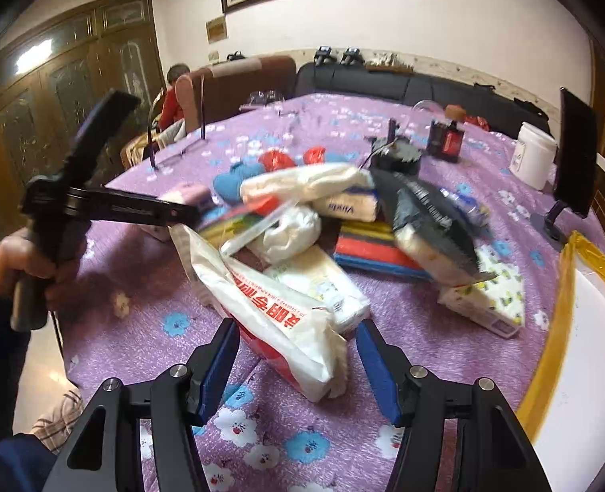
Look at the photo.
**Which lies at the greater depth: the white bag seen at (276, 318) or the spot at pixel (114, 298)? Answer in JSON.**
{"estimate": "spot at pixel (114, 298)"}

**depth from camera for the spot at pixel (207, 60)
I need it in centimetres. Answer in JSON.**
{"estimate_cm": 197}

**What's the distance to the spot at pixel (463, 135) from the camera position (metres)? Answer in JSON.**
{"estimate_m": 0.30}

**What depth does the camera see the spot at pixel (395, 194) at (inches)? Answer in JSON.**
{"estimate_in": 6}

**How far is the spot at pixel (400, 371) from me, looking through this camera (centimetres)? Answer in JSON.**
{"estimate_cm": 7}

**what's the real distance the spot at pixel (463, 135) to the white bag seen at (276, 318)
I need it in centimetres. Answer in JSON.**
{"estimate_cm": 39}

